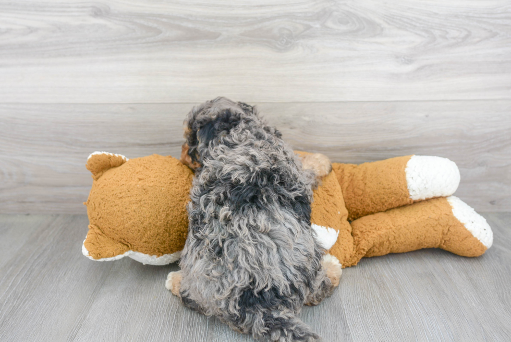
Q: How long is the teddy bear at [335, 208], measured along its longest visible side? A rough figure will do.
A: Around 600 mm.
